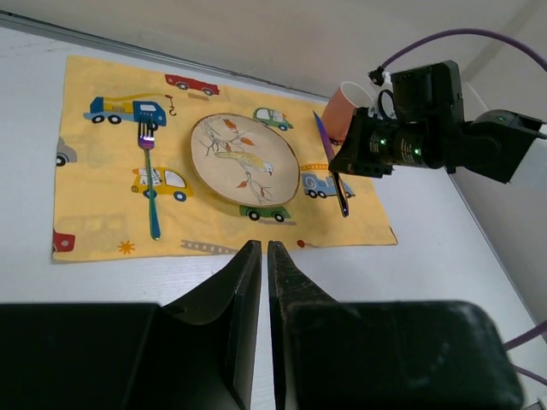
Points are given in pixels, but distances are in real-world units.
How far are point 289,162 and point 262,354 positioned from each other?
0.329 metres

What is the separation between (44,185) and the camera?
0.413 m

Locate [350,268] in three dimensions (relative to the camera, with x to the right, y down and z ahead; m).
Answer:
(0.125, 0.098, 0.557)

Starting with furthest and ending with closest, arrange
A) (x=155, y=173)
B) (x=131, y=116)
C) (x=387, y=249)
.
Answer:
(x=387, y=249), (x=131, y=116), (x=155, y=173)

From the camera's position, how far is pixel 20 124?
441mm

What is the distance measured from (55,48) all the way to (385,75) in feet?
1.716

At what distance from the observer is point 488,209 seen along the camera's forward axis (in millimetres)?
840

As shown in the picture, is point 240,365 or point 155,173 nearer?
point 240,365

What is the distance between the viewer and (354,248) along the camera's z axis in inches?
23.00

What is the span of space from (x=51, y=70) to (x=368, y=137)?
0.493 metres

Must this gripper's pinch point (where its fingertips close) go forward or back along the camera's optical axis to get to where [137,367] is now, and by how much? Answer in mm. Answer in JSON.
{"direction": "back", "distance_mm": 116}

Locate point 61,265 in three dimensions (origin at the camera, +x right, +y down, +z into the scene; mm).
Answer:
(-242, 63, 374)

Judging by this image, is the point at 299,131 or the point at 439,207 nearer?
the point at 299,131

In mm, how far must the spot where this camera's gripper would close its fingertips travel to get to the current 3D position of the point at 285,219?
401

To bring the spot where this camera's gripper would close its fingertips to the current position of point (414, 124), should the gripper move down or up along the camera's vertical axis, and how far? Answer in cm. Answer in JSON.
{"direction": "up", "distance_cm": 12.1}

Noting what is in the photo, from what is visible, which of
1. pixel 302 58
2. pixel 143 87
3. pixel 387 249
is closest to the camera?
pixel 143 87

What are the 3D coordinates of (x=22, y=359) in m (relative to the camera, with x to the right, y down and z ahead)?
(-0.024, 0.014, 0.031)

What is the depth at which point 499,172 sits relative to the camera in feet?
1.161

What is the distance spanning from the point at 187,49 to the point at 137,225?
1.339 feet

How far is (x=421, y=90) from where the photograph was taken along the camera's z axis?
0.377 m

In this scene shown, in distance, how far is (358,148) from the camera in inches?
18.66

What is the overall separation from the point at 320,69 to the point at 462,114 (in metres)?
0.461

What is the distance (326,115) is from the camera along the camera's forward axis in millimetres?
705

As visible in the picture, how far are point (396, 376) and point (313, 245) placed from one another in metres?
0.522

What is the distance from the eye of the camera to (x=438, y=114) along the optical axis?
377 mm

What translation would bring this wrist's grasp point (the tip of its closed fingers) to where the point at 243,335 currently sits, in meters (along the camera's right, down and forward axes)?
(-0.003, 0.019, -0.056)

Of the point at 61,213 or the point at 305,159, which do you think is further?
the point at 305,159
